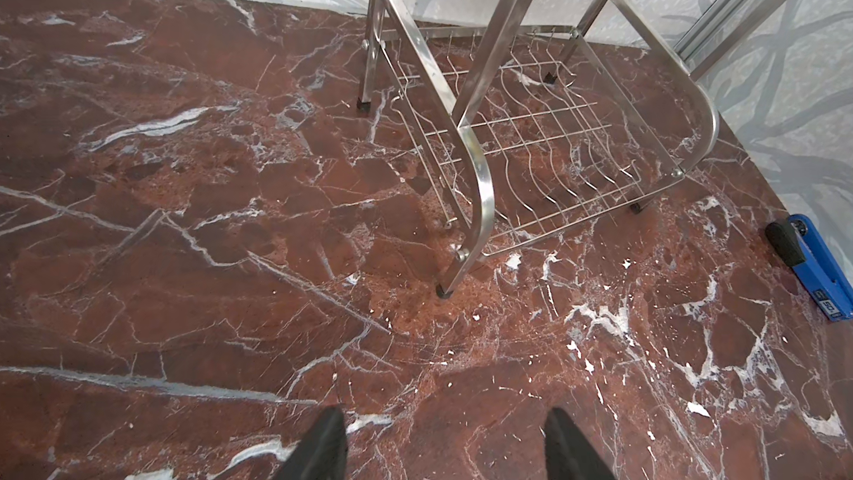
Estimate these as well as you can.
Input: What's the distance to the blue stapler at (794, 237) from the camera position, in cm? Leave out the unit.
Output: 56.3
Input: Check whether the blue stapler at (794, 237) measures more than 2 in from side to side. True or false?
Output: true
